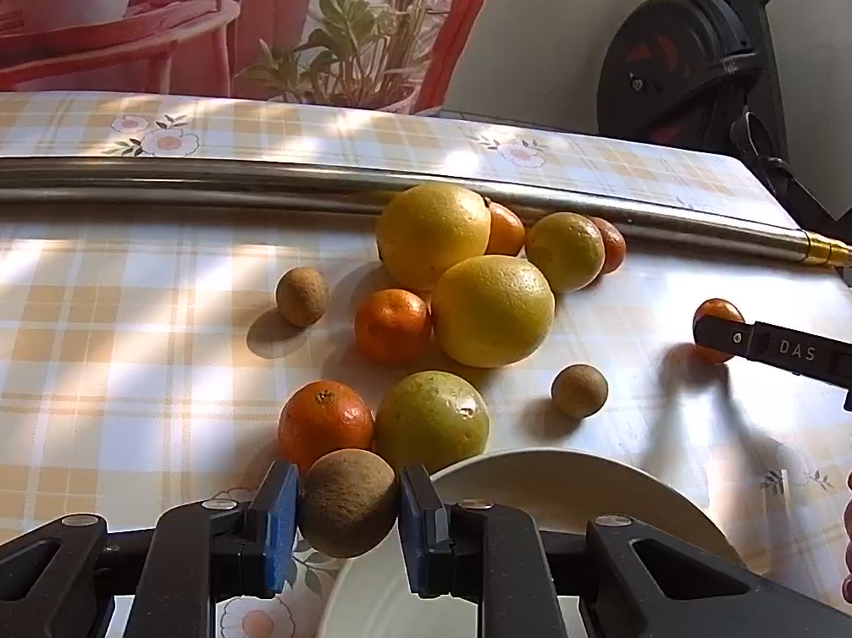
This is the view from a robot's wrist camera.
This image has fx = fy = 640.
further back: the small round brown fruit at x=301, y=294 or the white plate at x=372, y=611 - the small round brown fruit
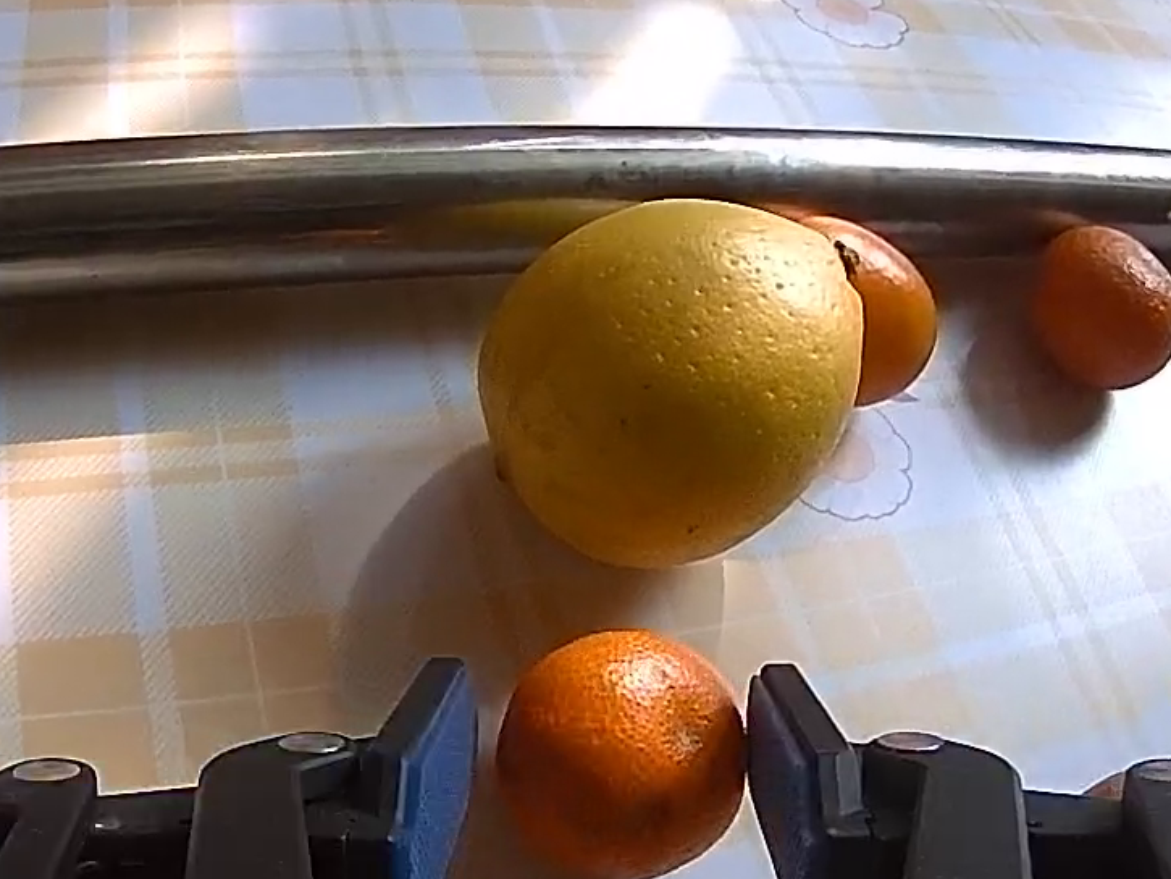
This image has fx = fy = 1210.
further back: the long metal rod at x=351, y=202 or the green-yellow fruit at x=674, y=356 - the long metal rod
